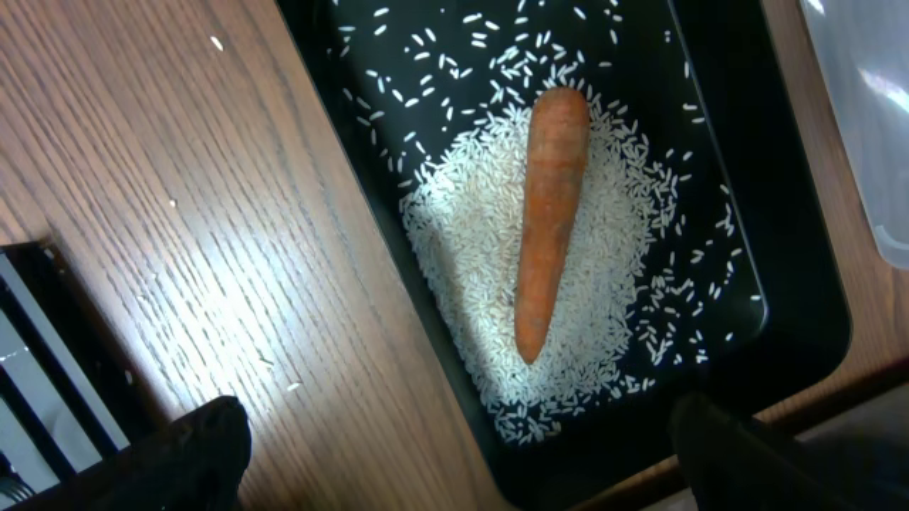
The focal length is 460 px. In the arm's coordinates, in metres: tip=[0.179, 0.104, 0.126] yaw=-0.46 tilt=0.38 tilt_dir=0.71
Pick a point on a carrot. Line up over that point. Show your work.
Carrot: at (560, 119)
Going straight down, the gripper lands at: (415, 297)
Error right in the picture ~ 0.062 m
Error up in the picture ~ 0.082 m
Picture right, in the arm's axes = (cos(yaw), sin(yaw)) = (cos(-0.46), sin(-0.46)) = (0.896, -0.444)
Picture up, in the arm's axes = (-sin(yaw), cos(yaw)) = (0.444, 0.896)
Move = error right * picture right + error up * picture up = 0.062 * (0.896, -0.444) + 0.082 * (0.444, 0.896) = (0.092, 0.046) m
Target = tip + move = (0.179, 0.104) + (0.092, 0.046) = (0.271, 0.150) m
Distance to move = sqrt(0.092**2 + 0.046**2) = 0.103 m
Lined up before moving (within 0.02 m)? 0.103 >= 0.02, so no
